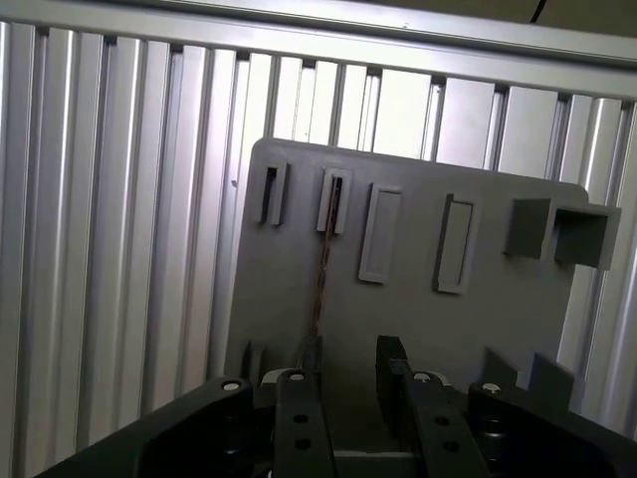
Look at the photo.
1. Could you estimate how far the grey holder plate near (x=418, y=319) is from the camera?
24.0cm
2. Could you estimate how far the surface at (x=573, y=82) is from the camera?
23.7cm
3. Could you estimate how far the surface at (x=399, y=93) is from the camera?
23.6cm
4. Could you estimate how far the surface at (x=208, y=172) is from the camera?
24.0cm
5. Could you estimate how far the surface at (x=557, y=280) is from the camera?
24.2cm
